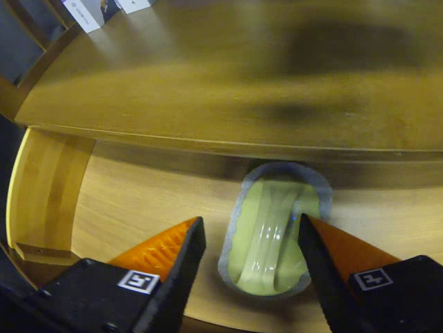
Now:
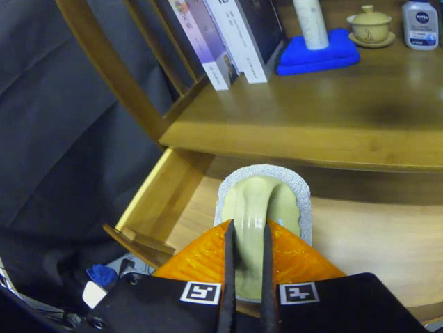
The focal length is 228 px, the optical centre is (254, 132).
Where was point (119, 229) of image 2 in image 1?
[12, 248]
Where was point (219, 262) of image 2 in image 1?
on the gripper
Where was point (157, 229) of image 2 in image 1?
[51, 238]
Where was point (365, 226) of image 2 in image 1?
hidden
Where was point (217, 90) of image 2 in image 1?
[88, 34]
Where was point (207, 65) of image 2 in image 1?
[69, 1]
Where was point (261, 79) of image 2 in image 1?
[142, 3]
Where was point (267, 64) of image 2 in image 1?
out of view
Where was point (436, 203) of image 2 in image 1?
[426, 184]
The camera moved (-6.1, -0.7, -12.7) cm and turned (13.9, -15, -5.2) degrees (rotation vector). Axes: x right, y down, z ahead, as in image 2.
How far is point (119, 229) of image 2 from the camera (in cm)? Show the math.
In image 1: (12, 248)
Lens distortion: too large to triangulate
Estimated depth ≈ 23.8 cm
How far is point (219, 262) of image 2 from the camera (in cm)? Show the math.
In image 1: it moves with the camera, so can't triangulate
Estimated depth ≈ 8.8 cm
